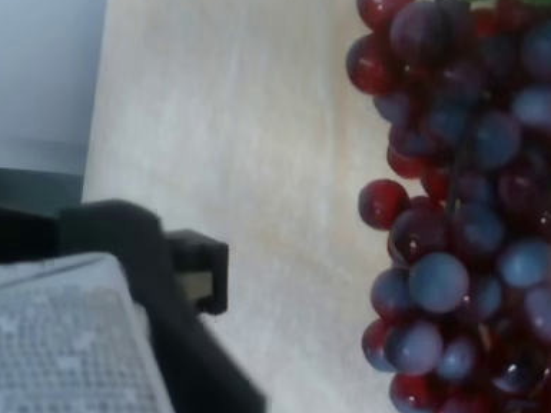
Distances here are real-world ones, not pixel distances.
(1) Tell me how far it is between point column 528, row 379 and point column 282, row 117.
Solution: 300 mm
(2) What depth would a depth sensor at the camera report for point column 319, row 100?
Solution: 544 mm
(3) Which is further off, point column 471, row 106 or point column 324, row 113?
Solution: Point column 324, row 113
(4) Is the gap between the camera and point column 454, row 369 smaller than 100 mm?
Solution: No
